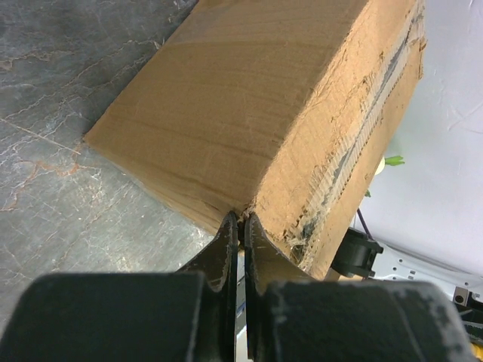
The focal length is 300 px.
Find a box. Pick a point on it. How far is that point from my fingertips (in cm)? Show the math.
Where the fingertips would meet: at (241, 220), depth ≈ 14.9 cm
Box: at (266, 111), depth ≈ 15.7 cm
Ahead = object depth - fingertip depth = 15.7 - 14.9 = 0.8 cm
Right of the fingertips ≈ 1.3 cm
Down from the fingertips ≈ -5.7 cm
Straight-line distance = √(ahead² + right² + down²) = √(0.8² + 1.3² + (-5.7)²) = 5.9 cm
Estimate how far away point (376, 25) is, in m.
0.200
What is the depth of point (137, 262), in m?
0.316
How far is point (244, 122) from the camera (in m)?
0.159
